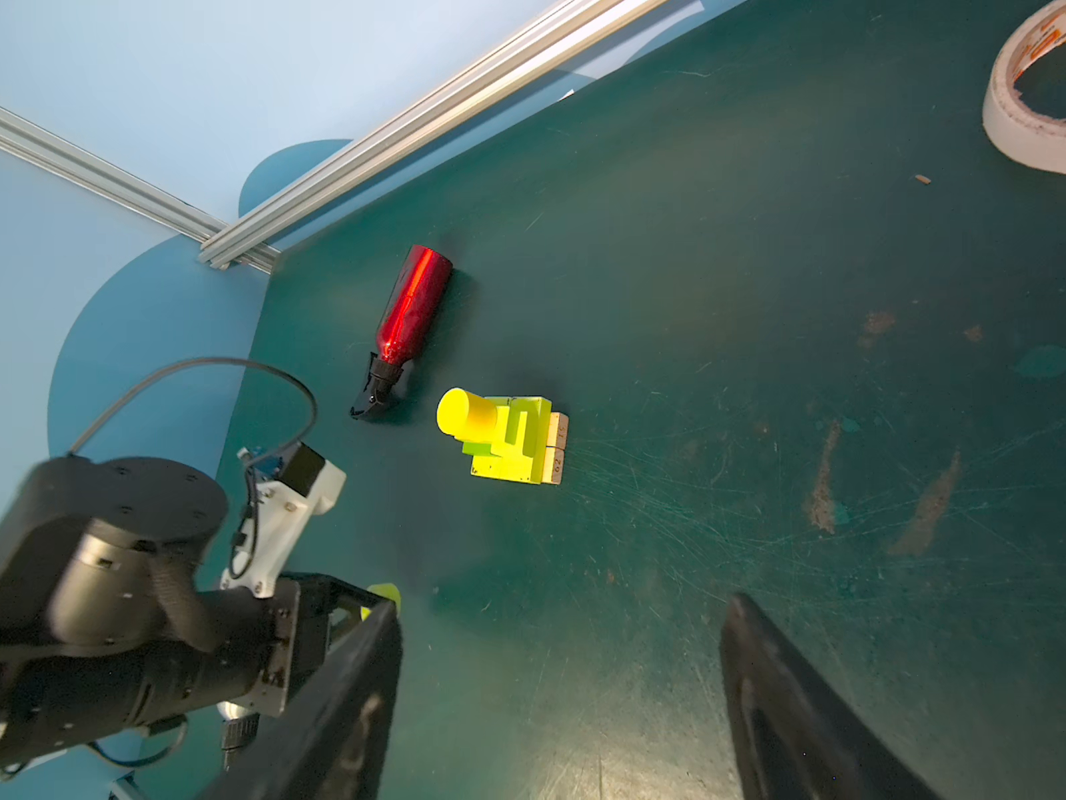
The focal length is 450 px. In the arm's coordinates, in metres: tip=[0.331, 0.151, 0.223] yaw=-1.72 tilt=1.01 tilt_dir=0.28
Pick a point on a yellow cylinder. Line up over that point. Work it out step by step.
Yellow cylinder: pixel (467, 415)
Spot straight below the gripper: (748, 593)
Error right in the image ~ -0.145 m
Error up in the image ~ 0.105 m
Image right, in the arm's axes = (cos(yaw), sin(yaw)) = (cos(-1.72), sin(-1.72)) = (-0.149, -0.989)
Image up, in the arm's axes = (-sin(yaw), cos(yaw)) = (0.989, -0.149)
Move = error right * image right + error up * image up = -0.145 * (-0.149, -0.989) + 0.105 * (0.989, -0.149) = (0.125, 0.128) m
Goal = tip + move = (0.331, 0.151) + (0.125, 0.128) = (0.456, 0.279) m
Distance to move = sqrt(0.125**2 + 0.128**2) = 0.179 m
Lined up before the move (within 0.02 m)? 0.179 >= 0.02, so no
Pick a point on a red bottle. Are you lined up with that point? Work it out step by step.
Red bottle: pixel (427, 271)
Spot straight below the gripper: (748, 593)
Error right in the image ~ -0.253 m
Error up in the image ~ 0.282 m
Image right, in the arm's axes = (cos(yaw), sin(yaw)) = (cos(-1.72), sin(-1.72)) = (-0.149, -0.989)
Image up, in the arm's axes = (-sin(yaw), cos(yaw)) = (0.989, -0.149)
Move = error right * image right + error up * image up = -0.253 * (-0.149, -0.989) + 0.282 * (0.989, -0.149) = (0.317, 0.208) m
Goal = tip + move = (0.331, 0.151) + (0.317, 0.208) = (0.648, 0.359) m
Distance to move = sqrt(0.317**2 + 0.208**2) = 0.379 m
Lined up (within 0.02 m)? 0.379 >= 0.02, so no
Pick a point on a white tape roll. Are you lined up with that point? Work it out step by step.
White tape roll: pixel (1053, 145)
Spot straight below the gripper: (748, 593)
Error right in the image ~ 0.184 m
Error up in the image ~ 0.190 m
Image right, in the arm's axes = (cos(yaw), sin(yaw)) = (cos(-1.72), sin(-1.72)) = (-0.149, -0.989)
Image up, in the arm's axes = (-sin(yaw), cos(yaw)) = (0.989, -0.149)
Move = error right * image right + error up * image up = 0.184 * (-0.149, -0.989) + 0.190 * (0.989, -0.149) = (0.160, -0.210) m
Goal = tip + move = (0.331, 0.151) + (0.160, -0.210) = (0.491, -0.059) m
Distance to move = sqrt(0.160**2 + (-0.210)**2) = 0.264 m
Lined up (within 0.02 m)? 0.264 >= 0.02, so no
